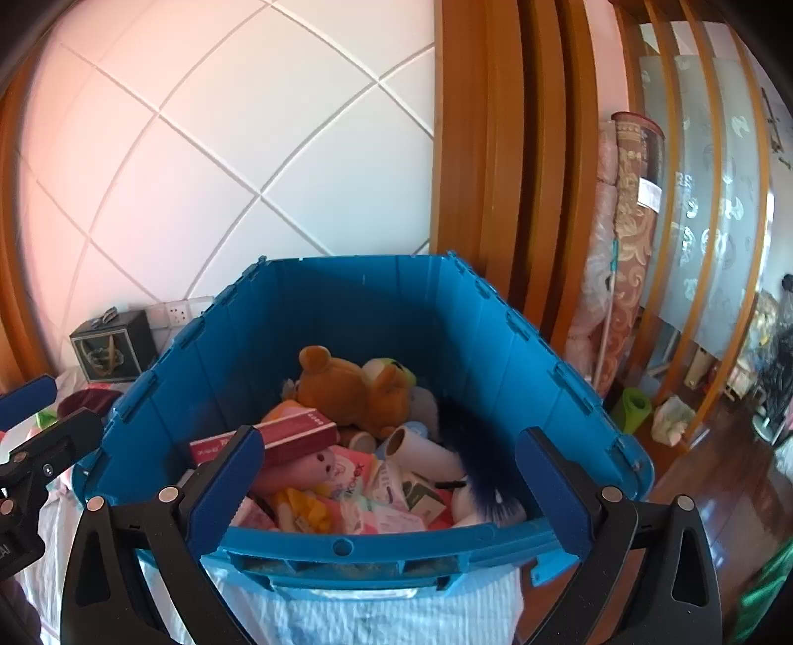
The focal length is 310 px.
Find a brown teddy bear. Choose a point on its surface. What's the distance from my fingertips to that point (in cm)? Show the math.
Where the fingertips would meet: pixel (392, 423), depth ≈ 12.9 cm
Brown teddy bear: pixel (334, 386), depth ≈ 41.1 cm
Forward = object depth - fingertip depth = 41.1 - 12.9 = 28.2 cm
Right of the fingertips ≈ -7.7 cm
Down from the fingertips ≈ 2.8 cm
Distance = sqrt(forward^2 + right^2 + down^2) = sqrt(28.2^2 + (-7.7)^2 + 2.8^2) = 29.4 cm
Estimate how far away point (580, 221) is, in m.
0.694
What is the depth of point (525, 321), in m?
0.320
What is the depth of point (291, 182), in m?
0.654
